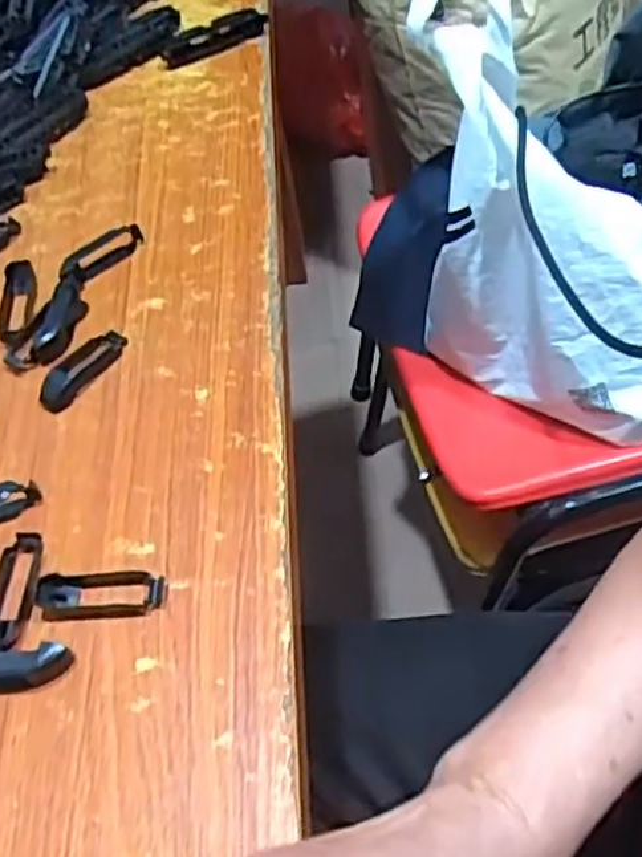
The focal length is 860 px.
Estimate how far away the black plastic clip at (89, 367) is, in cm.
46.5
